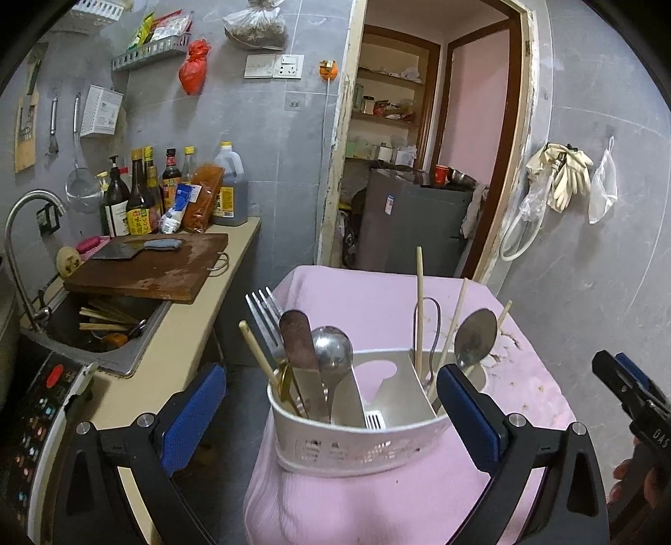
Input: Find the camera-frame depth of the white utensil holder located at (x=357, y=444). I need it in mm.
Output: 166
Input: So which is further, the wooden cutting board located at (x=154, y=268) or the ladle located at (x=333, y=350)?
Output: wooden cutting board
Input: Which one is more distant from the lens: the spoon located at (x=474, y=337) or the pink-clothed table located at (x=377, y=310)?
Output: pink-clothed table
